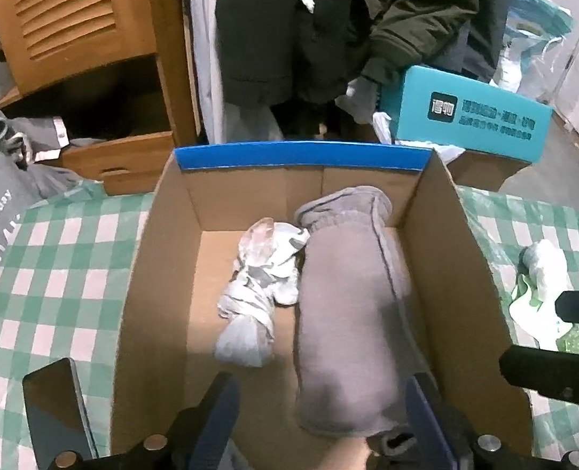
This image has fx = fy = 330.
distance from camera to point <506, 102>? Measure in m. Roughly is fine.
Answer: Approx. 0.48 m.
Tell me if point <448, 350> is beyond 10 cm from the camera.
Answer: Yep.
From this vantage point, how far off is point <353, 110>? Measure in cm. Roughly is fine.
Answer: Approx. 63 cm.
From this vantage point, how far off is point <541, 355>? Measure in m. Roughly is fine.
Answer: Approx. 0.09 m.
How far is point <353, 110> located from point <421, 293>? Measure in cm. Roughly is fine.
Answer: Approx. 47 cm.
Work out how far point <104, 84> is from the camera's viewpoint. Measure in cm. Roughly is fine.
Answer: Approx. 77 cm.
